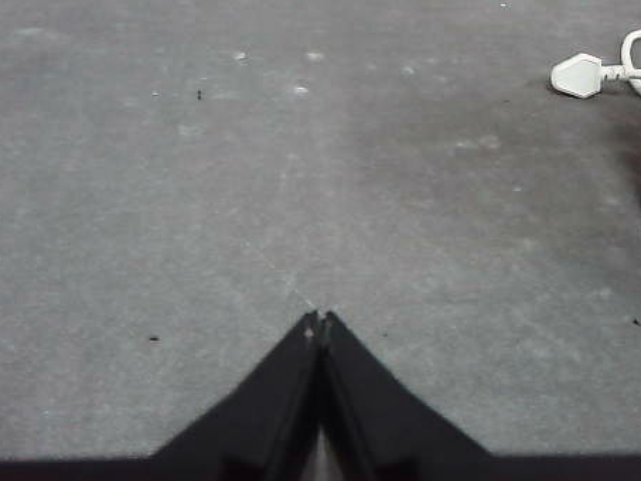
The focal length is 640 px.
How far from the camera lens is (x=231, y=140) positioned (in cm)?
42.0

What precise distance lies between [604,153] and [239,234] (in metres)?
0.255

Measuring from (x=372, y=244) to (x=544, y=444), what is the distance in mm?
131

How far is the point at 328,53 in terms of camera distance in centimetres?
55.0

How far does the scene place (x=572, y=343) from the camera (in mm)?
289

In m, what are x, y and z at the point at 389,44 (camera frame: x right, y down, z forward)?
(0.063, -0.177, 0.572)

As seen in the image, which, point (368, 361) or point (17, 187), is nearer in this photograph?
point (368, 361)

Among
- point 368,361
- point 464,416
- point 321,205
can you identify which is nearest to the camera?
point 368,361

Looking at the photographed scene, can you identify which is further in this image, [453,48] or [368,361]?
[453,48]

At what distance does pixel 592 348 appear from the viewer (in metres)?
0.286

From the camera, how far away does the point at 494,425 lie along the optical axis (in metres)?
0.252

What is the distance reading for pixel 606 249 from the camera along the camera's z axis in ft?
1.128

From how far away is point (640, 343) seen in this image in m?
0.291

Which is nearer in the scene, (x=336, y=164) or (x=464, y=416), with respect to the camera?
(x=464, y=416)

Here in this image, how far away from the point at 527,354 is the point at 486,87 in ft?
0.935

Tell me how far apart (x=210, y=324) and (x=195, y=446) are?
207 mm

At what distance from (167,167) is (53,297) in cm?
12.0

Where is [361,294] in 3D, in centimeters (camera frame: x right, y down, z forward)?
(1.9, 2.6, 30.6)

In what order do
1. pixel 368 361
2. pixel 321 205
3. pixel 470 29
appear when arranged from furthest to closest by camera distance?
pixel 470 29
pixel 321 205
pixel 368 361

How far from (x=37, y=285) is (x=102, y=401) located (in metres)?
0.081

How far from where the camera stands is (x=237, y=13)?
2.041 ft

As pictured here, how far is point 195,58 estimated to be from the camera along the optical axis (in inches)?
20.70

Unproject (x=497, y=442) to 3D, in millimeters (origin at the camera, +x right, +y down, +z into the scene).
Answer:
(66, 75, 246)
